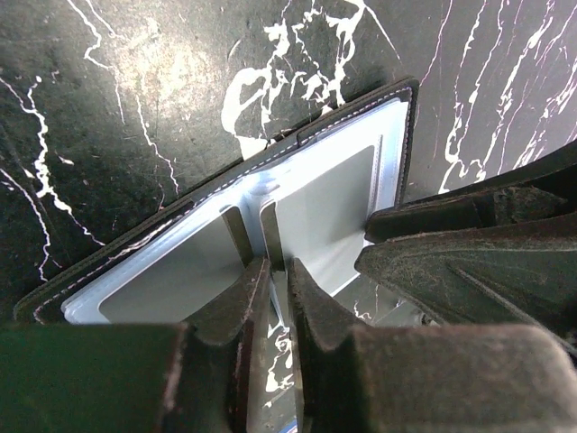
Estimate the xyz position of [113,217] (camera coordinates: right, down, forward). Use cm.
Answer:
(-4.9, 0.0, 10.2)

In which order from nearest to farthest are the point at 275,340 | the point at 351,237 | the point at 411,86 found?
the point at 411,86 → the point at 351,237 → the point at 275,340

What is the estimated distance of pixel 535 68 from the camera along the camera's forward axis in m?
0.22

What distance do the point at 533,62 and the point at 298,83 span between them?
188 mm

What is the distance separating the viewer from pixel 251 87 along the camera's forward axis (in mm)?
108

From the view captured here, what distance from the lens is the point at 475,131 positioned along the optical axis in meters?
0.22

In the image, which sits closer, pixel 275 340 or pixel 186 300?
pixel 186 300

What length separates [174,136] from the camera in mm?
100

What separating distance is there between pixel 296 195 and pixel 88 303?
79 millimetres

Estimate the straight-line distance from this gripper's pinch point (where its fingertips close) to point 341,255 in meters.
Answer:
0.04

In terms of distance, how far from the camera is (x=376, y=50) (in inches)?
5.16

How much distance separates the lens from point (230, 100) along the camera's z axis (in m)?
0.10

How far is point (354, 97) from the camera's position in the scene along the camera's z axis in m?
0.14

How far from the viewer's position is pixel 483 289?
4.90 inches

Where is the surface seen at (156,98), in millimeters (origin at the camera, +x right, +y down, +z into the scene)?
(-33, -31, 92)

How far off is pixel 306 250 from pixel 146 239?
72 mm

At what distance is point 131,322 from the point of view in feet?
0.39

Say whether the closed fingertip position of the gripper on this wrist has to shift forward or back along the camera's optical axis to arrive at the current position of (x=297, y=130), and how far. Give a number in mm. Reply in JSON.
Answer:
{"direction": "back", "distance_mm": 22}

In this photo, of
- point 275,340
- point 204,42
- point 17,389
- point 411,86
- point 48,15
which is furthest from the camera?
point 275,340

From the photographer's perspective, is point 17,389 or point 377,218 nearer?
point 17,389

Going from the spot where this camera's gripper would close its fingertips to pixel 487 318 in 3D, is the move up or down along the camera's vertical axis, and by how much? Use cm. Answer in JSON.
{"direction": "down", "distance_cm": 1.9}

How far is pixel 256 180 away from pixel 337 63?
0.164 ft

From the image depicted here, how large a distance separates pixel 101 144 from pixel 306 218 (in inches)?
3.23

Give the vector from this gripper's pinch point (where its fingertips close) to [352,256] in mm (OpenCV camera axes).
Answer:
(39, 1, 37)

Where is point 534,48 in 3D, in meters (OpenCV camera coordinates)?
(0.150, -0.102, 0.208)

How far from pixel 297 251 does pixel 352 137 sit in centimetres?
5.3

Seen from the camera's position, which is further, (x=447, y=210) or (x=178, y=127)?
(x=447, y=210)
